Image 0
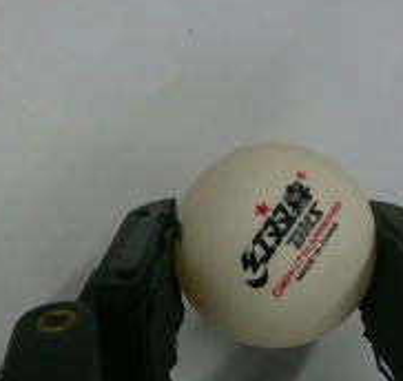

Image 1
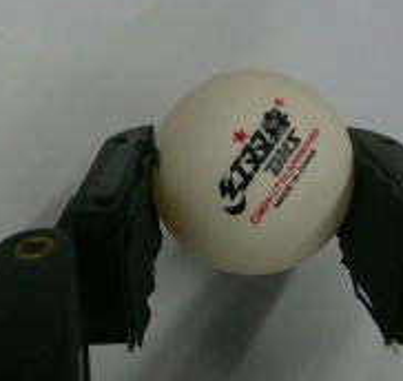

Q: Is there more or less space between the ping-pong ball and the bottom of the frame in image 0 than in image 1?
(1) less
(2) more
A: (1)
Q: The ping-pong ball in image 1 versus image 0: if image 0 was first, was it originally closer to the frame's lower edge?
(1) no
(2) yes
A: (2)
